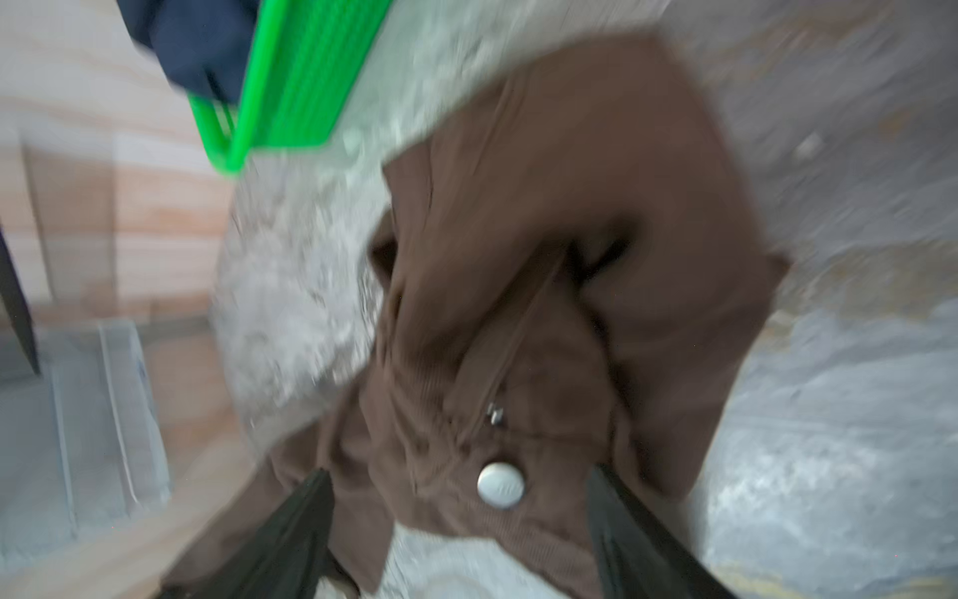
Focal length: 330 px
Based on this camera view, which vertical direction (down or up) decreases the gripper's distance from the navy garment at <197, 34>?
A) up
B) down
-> A)
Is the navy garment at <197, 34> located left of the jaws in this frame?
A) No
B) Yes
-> B)
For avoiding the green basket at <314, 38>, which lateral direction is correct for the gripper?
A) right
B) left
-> A)
